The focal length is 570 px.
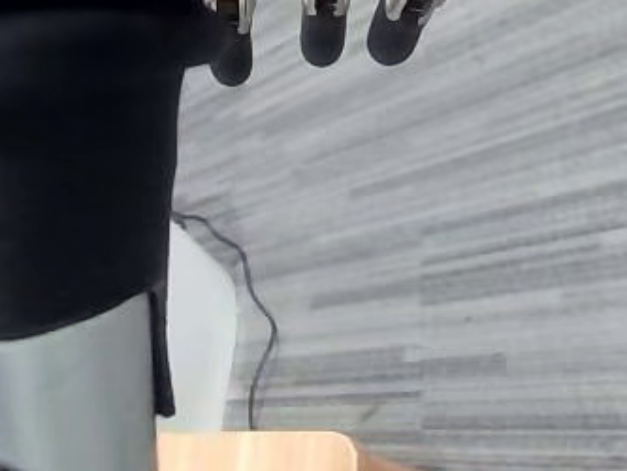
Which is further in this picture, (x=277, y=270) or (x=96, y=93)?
(x=277, y=270)

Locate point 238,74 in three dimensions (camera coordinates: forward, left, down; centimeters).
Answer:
(15.2, 2.1, -4.4)

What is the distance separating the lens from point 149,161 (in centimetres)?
6.7

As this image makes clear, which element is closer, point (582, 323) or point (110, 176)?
point (110, 176)

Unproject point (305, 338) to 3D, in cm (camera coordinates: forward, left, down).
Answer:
(93.8, 1.5, 16.4)

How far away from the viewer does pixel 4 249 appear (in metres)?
0.059

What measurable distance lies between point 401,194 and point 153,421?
0.878 metres

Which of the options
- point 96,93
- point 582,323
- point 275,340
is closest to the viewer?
point 96,93

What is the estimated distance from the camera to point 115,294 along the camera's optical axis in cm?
7.0

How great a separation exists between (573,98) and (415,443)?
51.9 cm

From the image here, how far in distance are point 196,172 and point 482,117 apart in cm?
72.1

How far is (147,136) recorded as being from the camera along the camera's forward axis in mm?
65

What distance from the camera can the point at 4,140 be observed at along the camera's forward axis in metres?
0.054

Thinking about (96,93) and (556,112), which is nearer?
(96,93)

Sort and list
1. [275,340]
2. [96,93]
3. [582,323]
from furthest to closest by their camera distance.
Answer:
[275,340] → [582,323] → [96,93]

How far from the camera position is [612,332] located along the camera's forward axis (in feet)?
2.273

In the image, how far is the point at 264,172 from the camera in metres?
1.205

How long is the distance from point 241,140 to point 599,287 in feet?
2.716

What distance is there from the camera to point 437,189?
907mm

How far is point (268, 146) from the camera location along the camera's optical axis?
1.234m

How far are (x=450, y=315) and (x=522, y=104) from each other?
338mm

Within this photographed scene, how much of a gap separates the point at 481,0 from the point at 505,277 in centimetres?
53.8

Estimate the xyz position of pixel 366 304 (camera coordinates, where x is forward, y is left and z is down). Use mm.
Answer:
(898, -78, 104)
